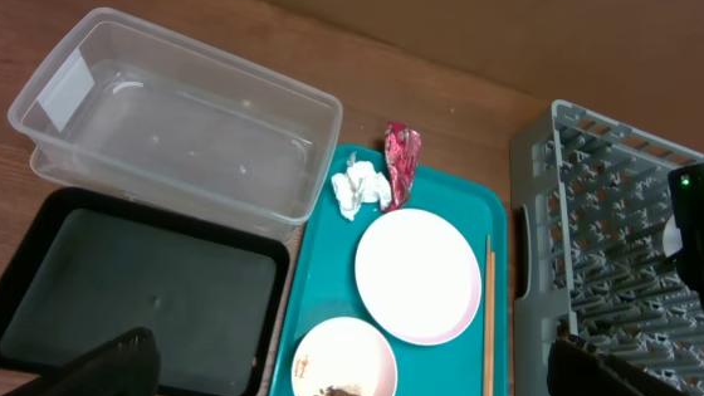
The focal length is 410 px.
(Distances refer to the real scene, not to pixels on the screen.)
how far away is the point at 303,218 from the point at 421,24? 439 millimetres
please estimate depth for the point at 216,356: 452 millimetres
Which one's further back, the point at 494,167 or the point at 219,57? The point at 494,167
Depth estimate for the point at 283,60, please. 655 millimetres
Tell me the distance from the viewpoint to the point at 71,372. 69 millimetres
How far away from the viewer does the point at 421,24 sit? 695 millimetres
